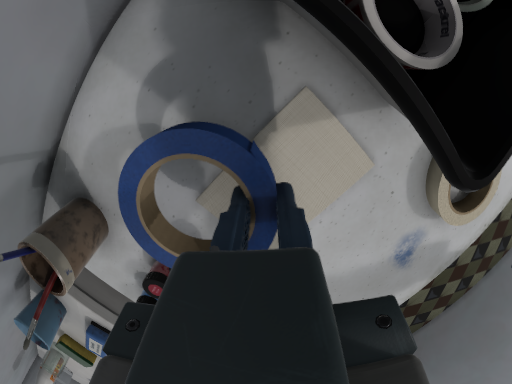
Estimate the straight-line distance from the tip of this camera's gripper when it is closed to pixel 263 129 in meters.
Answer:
0.066

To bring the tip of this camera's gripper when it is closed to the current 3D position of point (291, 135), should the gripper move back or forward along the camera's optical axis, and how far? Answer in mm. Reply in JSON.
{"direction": "forward", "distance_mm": 37}

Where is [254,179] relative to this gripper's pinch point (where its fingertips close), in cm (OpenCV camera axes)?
(-0.6, -0.9, -2.7)

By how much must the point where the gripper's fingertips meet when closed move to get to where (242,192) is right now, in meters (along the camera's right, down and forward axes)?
(-0.014, -0.001, -0.016)

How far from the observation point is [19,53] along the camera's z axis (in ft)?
0.302

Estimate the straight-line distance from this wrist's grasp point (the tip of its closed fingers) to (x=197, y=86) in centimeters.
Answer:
11.1

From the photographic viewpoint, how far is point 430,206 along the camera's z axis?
0.768 feet

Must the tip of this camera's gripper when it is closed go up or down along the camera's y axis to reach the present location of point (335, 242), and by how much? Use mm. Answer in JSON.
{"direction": "down", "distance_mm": 55}

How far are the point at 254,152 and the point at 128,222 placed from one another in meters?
0.104

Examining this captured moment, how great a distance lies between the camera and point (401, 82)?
0.078 m

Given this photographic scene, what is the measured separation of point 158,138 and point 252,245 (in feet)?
0.302

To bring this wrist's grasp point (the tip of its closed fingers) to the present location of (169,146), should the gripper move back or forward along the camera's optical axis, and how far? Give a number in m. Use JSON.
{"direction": "back", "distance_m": 0.034}

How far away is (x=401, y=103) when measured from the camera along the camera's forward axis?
0.086 meters

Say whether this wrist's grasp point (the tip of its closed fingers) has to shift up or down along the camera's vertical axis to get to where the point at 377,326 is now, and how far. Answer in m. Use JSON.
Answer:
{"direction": "down", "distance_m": 0.032}

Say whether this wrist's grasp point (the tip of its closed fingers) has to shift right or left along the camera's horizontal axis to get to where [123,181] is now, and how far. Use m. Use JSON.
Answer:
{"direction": "left", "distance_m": 0.093}

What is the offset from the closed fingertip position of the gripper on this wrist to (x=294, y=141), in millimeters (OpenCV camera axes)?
(29, -46, 40)

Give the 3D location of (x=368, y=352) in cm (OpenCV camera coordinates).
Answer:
(2.6, 3.7, 4.3)

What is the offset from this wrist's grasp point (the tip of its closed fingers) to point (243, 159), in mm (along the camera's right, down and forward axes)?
(-12, -20, -32)

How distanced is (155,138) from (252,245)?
9.3 centimetres

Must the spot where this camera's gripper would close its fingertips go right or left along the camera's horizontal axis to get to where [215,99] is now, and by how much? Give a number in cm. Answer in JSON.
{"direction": "left", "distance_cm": 4.0}
